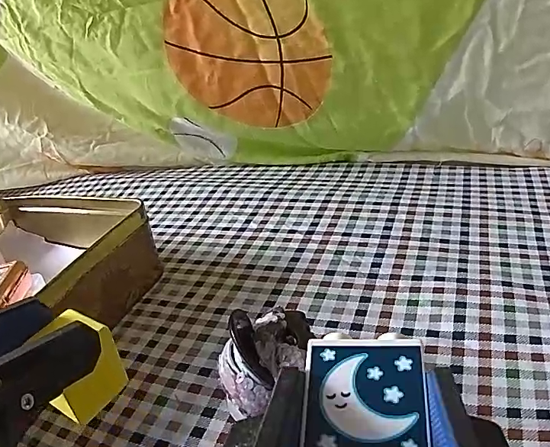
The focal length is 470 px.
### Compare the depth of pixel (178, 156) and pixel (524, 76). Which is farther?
pixel (178, 156)

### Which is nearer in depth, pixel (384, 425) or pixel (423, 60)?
pixel (384, 425)

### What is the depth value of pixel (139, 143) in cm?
50.0 centimeters

